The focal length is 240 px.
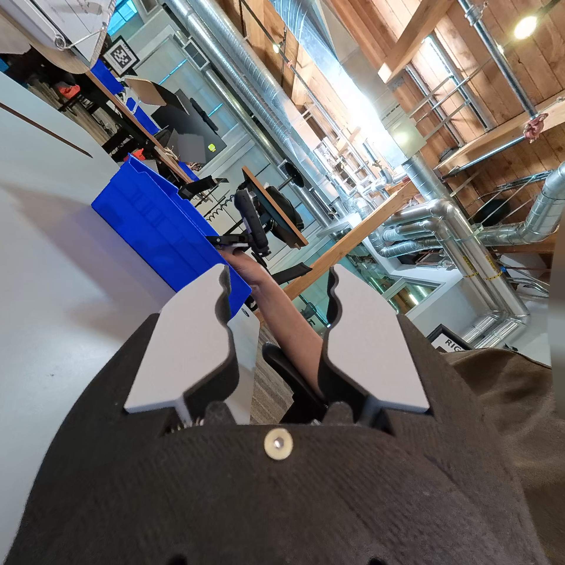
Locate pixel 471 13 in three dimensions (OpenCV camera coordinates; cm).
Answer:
(121.0, -171.8, 151.6)

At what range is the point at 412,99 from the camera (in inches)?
112.04

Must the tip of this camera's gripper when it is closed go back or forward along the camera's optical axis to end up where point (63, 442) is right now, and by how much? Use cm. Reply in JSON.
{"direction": "back", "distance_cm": 9.1}

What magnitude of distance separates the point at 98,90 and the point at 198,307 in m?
2.75

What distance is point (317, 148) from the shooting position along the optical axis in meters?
4.64

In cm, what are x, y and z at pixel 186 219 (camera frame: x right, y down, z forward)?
(-15.1, -9.9, 37.3)

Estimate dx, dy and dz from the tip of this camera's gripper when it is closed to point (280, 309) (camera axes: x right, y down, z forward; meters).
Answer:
(-0.002, 0.061, 0.309)

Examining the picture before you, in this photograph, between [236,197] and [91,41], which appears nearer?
[91,41]

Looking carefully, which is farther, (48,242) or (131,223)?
(131,223)

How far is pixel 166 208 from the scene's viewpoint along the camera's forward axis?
0.37 metres

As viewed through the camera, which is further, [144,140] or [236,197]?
[144,140]

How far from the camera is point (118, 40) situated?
8.406 feet

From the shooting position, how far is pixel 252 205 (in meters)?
0.45

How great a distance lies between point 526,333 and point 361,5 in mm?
4027

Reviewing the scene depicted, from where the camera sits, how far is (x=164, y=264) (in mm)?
392

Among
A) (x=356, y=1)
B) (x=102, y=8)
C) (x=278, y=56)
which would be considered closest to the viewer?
(x=102, y=8)

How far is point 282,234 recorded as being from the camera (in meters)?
2.46

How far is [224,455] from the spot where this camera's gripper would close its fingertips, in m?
0.11

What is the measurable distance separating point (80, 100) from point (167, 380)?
283.52 inches

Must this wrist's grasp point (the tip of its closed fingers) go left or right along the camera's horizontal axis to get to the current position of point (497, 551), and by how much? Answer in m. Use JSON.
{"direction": "right", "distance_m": 0.035}

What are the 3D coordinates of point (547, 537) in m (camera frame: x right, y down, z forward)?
(0.198, 0.191, 0.177)

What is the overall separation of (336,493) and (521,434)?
1.076ft

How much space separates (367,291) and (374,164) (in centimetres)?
338.4

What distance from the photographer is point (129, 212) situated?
37.3cm

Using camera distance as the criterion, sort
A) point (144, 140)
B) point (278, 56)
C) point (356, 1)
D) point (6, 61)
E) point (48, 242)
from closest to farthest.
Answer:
point (48, 242) < point (6, 61) < point (144, 140) < point (356, 1) < point (278, 56)

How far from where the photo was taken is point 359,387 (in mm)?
65

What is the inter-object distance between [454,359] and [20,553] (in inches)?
17.37
